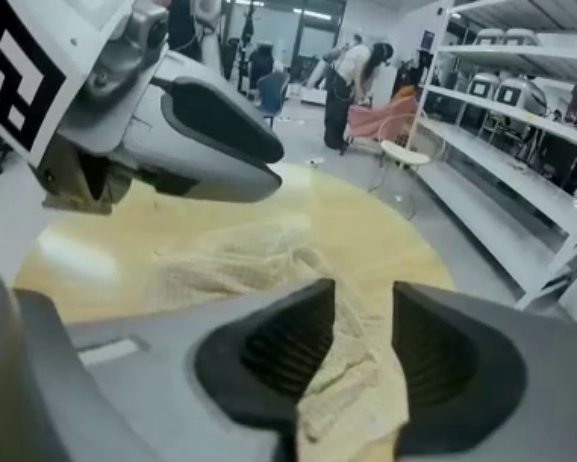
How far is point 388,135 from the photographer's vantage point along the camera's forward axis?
235.3 cm

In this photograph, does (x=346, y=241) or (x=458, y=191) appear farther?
(x=458, y=191)

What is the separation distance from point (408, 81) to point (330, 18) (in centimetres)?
242.4

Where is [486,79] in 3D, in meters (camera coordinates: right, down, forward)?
(1.609, -1.215, 1.124)

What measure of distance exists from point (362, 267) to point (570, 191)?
2.26 m

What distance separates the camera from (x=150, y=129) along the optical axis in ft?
0.38

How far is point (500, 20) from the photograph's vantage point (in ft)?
2.78

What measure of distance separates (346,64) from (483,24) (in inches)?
64.34

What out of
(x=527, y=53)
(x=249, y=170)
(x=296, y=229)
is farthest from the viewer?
(x=527, y=53)

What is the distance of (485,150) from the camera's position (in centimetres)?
135.9

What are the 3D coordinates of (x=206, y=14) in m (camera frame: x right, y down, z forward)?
(-0.495, -0.999, 0.835)

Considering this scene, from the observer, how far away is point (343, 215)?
0.41m

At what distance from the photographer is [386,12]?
3.34m

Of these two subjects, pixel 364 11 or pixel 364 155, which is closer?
pixel 364 155

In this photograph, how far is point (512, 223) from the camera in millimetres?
1339

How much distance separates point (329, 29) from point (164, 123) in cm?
592.4

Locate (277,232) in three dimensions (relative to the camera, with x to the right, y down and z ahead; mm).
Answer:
(-15, 2, 332)

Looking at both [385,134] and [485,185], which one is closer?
[485,185]

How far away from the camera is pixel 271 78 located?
6.788 ft

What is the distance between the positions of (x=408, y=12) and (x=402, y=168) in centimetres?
431.7

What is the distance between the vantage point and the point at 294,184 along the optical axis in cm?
49.3

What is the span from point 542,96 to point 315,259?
2.04m

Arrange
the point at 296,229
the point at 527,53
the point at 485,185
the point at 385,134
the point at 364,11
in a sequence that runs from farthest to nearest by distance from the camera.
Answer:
the point at 364,11, the point at 385,134, the point at 485,185, the point at 527,53, the point at 296,229
